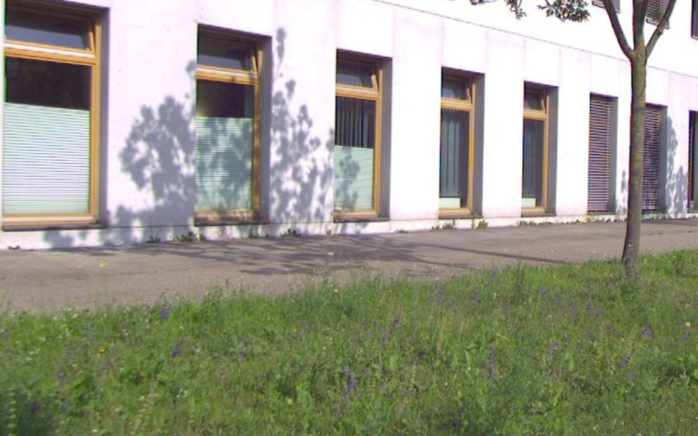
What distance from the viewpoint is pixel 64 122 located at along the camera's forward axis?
1145 cm

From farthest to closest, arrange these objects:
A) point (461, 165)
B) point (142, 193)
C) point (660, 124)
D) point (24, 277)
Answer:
point (660, 124) → point (461, 165) → point (142, 193) → point (24, 277)

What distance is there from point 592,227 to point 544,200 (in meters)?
2.39

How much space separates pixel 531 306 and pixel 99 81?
7.44m

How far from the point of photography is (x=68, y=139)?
11533 millimetres

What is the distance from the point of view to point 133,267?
9066 millimetres

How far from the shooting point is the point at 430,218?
15.8m

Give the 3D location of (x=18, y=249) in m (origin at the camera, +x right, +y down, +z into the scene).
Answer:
(-3.94, 0.36, 10.17)

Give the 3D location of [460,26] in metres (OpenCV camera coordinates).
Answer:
(2.26, -3.73, 16.10)

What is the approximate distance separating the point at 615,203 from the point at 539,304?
574 inches

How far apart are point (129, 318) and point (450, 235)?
354 inches

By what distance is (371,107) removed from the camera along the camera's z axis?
603 inches

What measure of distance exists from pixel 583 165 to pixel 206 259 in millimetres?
12011

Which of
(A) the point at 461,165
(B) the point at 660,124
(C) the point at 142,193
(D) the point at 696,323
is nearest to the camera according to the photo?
(D) the point at 696,323

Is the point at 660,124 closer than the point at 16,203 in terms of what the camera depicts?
No

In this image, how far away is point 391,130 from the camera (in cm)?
1500

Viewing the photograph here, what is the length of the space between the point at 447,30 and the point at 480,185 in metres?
3.21

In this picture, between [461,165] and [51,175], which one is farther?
[461,165]

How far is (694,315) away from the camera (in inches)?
269

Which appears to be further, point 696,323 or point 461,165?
point 461,165

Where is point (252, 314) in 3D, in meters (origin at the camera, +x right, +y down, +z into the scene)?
(-0.70, 0.69, 6.11)

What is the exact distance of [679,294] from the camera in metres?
7.33

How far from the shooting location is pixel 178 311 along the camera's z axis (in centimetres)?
576
